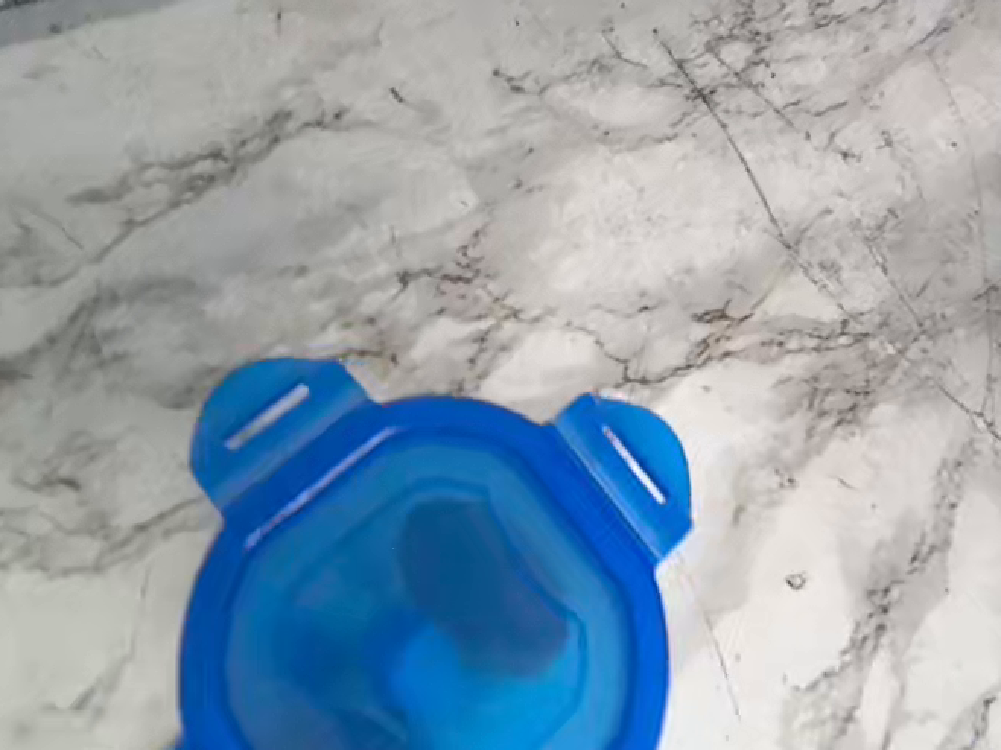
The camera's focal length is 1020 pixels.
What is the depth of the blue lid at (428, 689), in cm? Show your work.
True size ≈ 8.2 cm
Edge pixels: (181, 674), (662, 704)
Apparent size = √((662 − 181)² + (704 − 674)²) = 482 px
Depth = focal length × true size ÷ apparent size = 1020 × 8.2 ÷ 482 = 17.4 cm
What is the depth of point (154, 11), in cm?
38.3
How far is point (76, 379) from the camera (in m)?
0.320
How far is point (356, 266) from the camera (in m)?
0.354
